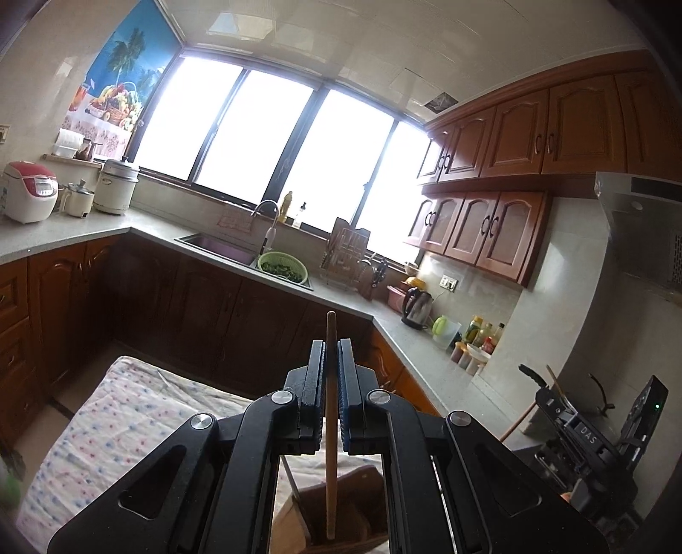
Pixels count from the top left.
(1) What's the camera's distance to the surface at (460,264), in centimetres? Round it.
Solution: 165 centimetres
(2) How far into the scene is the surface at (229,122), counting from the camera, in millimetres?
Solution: 1709 millimetres
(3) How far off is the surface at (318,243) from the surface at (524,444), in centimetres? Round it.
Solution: 165 centimetres
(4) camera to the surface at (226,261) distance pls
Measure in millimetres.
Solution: 1257 millimetres
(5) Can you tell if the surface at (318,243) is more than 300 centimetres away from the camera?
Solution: no
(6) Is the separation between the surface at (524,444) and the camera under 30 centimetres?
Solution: no
